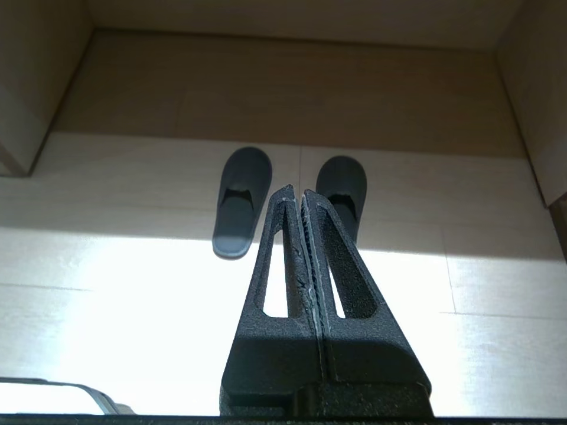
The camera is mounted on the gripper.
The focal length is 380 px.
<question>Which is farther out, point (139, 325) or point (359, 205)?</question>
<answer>Point (359, 205).</answer>
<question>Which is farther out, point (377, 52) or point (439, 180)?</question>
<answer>Point (377, 52).</answer>
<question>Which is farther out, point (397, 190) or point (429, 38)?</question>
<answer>Point (429, 38).</answer>
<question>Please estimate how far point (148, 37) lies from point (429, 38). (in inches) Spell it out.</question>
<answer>Thirty-two inches.</answer>
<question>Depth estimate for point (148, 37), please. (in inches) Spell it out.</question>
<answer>Forty-three inches.</answer>
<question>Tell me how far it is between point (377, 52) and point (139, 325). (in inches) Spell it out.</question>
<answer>Thirty-eight inches.</answer>
